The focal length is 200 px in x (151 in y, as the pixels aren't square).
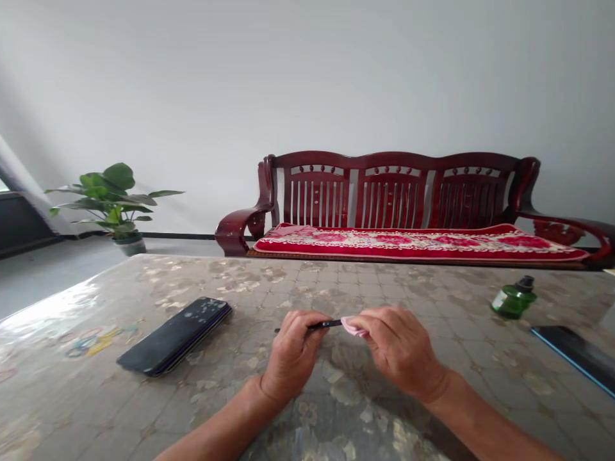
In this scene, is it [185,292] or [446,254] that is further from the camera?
[446,254]

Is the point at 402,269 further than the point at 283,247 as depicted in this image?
No

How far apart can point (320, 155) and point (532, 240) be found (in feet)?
4.707

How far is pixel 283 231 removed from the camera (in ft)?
4.129

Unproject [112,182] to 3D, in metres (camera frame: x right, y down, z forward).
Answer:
(-1.324, -0.438, 1.496)

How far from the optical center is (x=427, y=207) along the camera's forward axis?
51.32 inches

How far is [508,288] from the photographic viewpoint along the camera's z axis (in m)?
0.394

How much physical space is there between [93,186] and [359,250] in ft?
5.609

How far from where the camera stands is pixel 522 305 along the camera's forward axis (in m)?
0.389

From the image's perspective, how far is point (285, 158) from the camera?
1353mm

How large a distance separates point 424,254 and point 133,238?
2100 mm

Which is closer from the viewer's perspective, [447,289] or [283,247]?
[447,289]

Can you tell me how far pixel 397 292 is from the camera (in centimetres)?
49.9

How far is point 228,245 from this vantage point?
3.232 ft

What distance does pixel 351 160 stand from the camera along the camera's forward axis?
1283mm

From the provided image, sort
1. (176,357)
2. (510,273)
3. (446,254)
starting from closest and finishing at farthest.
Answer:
(176,357) < (510,273) < (446,254)

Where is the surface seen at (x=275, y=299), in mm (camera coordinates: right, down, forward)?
(-75, 219, 494)

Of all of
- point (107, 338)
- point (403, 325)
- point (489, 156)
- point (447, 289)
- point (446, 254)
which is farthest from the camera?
point (489, 156)

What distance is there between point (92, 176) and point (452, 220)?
2.470 m

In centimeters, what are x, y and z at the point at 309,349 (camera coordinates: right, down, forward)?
(0.4, 20.9, 27.0)

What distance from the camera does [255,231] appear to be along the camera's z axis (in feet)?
4.122

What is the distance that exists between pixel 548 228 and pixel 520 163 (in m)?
0.543

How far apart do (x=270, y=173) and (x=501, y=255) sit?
1394 millimetres
